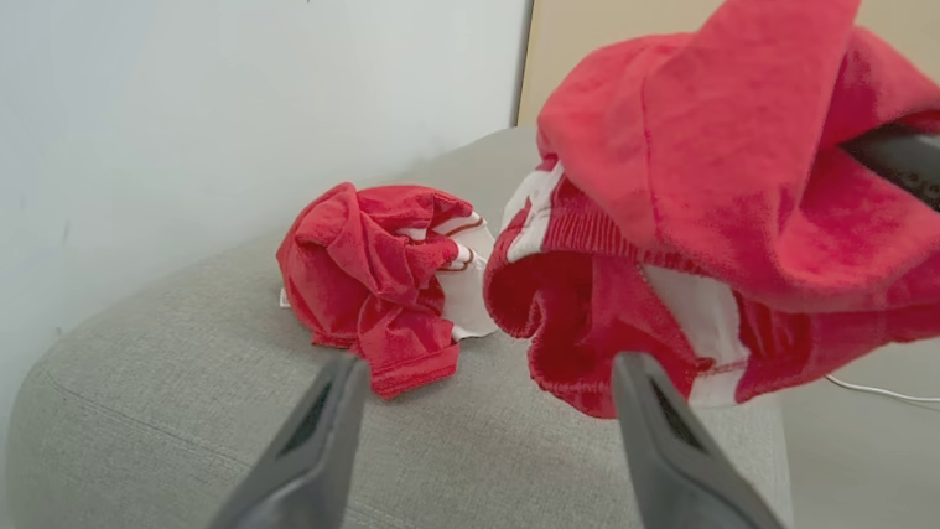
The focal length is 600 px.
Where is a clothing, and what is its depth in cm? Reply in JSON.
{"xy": [383, 252], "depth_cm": 36.5}
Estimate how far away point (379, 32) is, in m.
0.911
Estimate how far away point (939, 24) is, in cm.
110.4
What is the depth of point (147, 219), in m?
0.630
